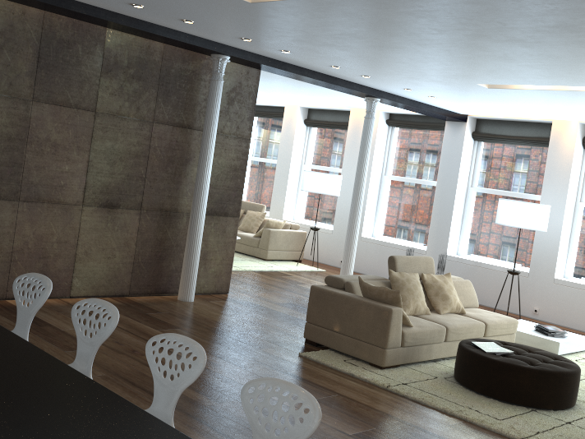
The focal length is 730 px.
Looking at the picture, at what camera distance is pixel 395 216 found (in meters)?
13.4

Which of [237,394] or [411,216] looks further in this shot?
[411,216]

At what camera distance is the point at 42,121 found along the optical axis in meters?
7.17

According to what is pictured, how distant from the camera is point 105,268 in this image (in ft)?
26.2

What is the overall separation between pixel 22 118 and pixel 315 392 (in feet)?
12.7

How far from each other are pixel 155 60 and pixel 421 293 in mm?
3858

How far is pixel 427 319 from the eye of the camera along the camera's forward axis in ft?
25.0

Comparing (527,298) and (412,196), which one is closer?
(527,298)

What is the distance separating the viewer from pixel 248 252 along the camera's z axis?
13.4 meters

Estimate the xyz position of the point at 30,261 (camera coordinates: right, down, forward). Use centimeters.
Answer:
(-266, 42, 732)

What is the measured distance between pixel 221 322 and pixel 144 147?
214 centimetres

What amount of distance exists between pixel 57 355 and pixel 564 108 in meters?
7.07

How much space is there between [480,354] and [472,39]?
106 inches

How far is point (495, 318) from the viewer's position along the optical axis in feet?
27.3

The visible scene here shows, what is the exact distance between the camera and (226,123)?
892 centimetres

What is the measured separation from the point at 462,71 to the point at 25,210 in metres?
4.76

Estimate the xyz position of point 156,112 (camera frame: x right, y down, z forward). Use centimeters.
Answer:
(-154, -121, 815)

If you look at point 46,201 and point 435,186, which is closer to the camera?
point 46,201

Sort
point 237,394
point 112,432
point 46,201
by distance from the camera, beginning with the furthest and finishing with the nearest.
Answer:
point 46,201, point 237,394, point 112,432

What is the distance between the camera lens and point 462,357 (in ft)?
21.7

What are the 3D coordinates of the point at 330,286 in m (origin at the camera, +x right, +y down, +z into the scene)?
(0.38, 0.68, 7.44)

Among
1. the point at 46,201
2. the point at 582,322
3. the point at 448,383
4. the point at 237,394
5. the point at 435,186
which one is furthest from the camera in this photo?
the point at 435,186

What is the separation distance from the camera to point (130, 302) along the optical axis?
8.01 m
